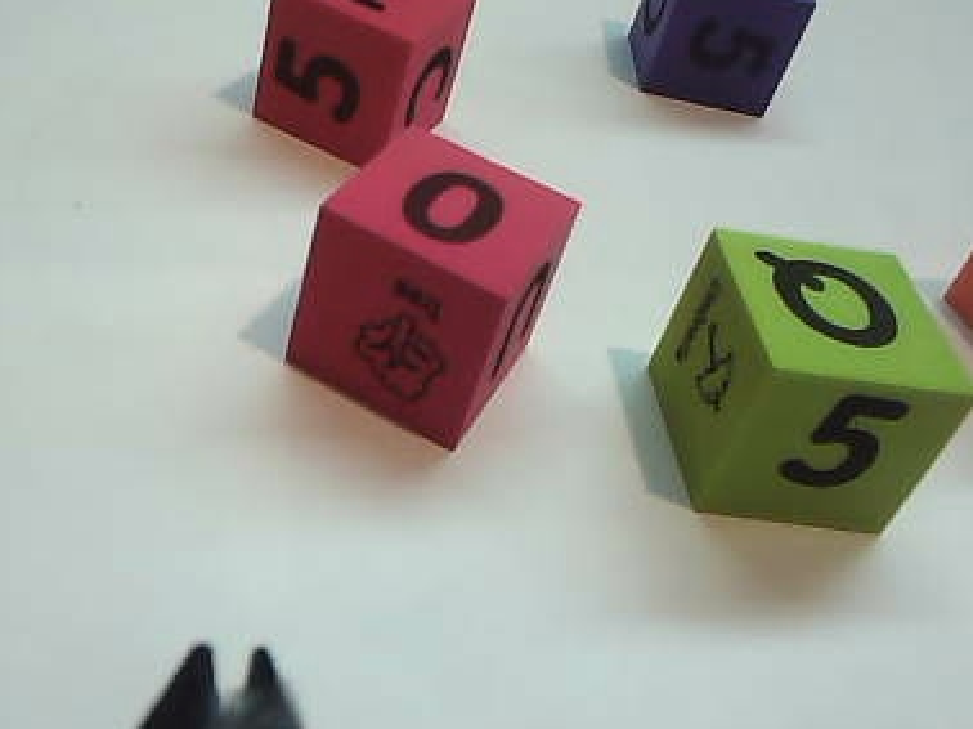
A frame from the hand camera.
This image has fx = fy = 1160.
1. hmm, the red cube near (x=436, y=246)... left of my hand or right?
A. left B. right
B.
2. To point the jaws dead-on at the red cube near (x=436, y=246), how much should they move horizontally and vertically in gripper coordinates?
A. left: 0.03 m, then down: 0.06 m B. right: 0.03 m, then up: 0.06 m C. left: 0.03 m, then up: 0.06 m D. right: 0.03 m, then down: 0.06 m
D.
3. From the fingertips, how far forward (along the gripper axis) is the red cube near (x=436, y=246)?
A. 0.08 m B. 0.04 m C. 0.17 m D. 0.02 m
C.
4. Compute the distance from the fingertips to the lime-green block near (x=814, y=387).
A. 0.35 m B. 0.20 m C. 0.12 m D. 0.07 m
B.
